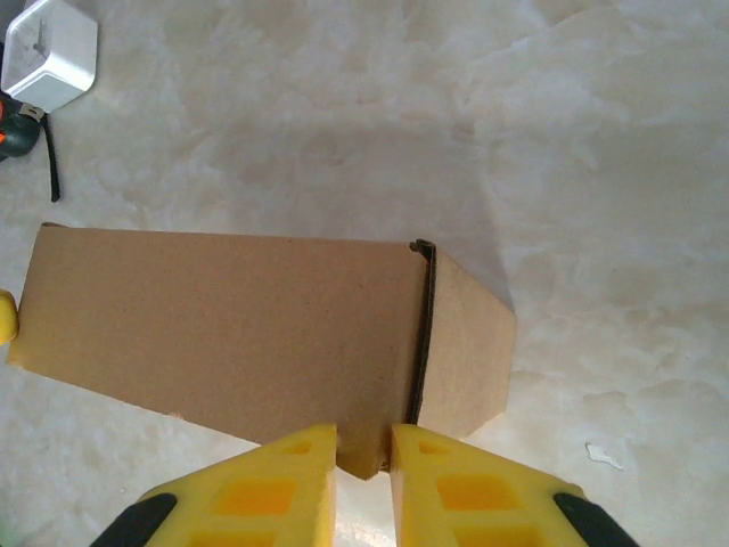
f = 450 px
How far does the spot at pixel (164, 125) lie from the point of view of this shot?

The depth is 37.9cm.

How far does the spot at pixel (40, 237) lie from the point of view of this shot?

The depth is 16.2cm.

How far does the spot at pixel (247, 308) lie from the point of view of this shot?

The depth is 11.3cm.

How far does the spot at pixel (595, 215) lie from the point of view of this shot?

The depth is 22.6cm.

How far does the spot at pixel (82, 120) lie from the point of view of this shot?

The depth is 43.2cm.

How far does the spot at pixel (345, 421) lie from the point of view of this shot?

The depth is 9.5cm.

